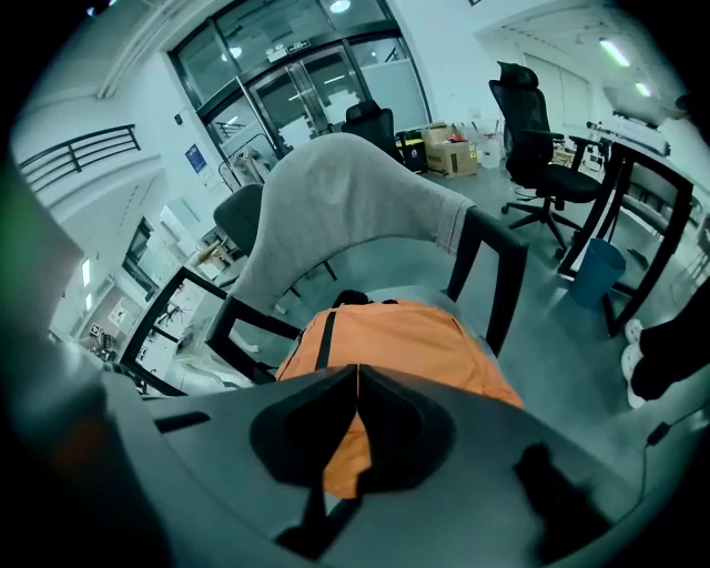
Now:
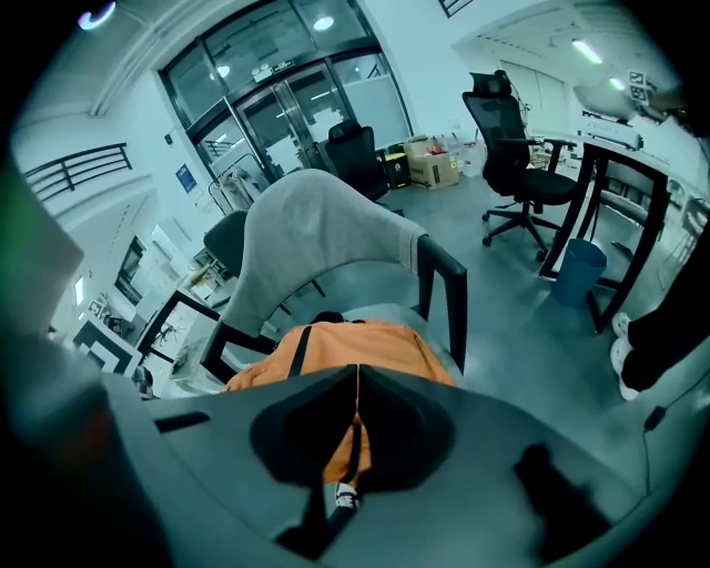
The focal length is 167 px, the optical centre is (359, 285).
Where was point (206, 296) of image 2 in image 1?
[214, 277]
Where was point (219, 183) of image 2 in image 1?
[229, 163]
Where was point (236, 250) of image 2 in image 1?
[248, 225]
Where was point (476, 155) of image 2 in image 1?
[496, 147]
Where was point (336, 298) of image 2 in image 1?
[349, 281]
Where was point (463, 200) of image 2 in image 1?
[481, 191]
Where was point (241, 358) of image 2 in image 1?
[246, 340]
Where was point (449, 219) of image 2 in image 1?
hidden
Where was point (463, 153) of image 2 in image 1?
[482, 144]
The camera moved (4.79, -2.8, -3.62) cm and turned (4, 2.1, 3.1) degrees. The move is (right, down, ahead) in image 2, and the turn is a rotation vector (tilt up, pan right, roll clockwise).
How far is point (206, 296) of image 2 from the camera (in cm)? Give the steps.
Same point in image 1: (214, 277)
Lens distortion: too large to triangulate
Estimated depth ≈ 265.7 cm
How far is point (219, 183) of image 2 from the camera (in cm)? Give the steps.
Same point in image 1: (229, 163)
Lens distortion: too large to triangulate
Estimated depth ≈ 202.7 cm
